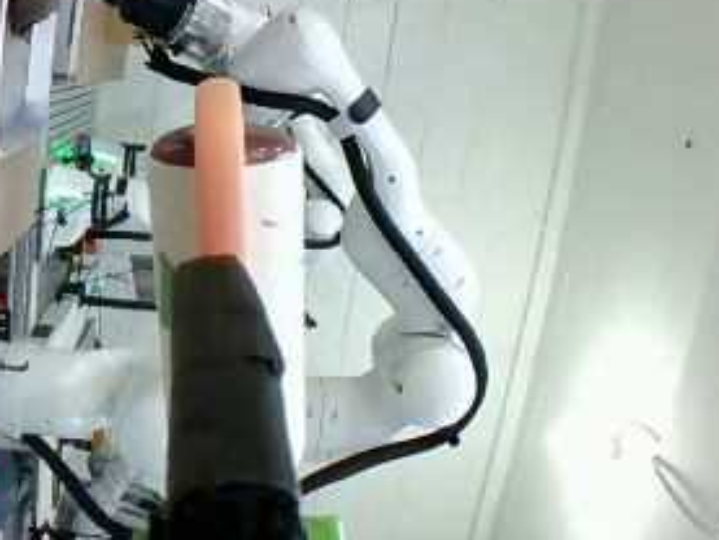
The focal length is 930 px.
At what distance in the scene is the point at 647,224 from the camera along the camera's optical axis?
3.582 meters

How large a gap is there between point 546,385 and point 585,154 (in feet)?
3.608

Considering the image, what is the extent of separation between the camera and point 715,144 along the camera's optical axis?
3115 millimetres

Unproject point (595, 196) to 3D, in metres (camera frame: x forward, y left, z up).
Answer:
(4.101, -1.059, 0.336)

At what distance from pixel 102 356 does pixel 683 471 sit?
244.1 centimetres

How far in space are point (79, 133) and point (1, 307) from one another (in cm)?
69.5

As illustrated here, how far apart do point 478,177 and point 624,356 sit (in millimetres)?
1241

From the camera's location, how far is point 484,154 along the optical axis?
14.601 feet

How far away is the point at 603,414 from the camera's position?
12.242 ft

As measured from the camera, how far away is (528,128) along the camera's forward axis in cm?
444.4

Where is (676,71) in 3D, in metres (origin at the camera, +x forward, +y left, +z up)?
(3.443, -1.230, 0.770)

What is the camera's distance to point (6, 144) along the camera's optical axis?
2.945ft

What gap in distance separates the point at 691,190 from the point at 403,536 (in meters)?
2.477

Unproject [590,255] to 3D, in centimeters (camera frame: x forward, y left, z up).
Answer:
(408.8, -103.0, 7.2)

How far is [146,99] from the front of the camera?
388.0 cm

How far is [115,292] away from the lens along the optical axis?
3027 millimetres

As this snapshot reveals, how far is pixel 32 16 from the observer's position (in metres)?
0.906
